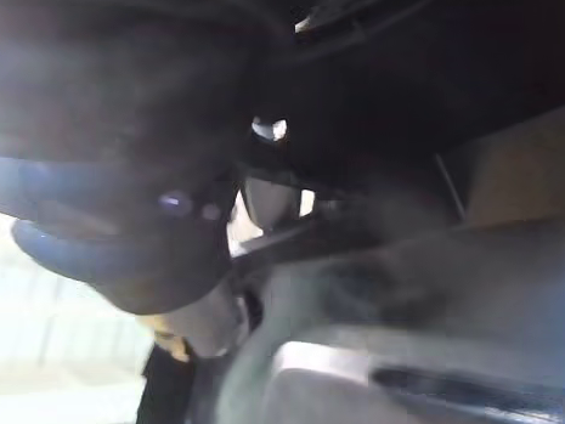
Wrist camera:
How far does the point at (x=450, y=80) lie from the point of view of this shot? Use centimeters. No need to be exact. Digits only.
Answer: 8
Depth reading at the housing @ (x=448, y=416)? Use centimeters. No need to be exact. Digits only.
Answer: 7
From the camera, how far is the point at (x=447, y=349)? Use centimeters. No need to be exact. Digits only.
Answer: 8
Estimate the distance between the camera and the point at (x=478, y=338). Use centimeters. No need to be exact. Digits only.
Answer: 7
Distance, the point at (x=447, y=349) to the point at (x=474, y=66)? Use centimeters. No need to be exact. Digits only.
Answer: 6
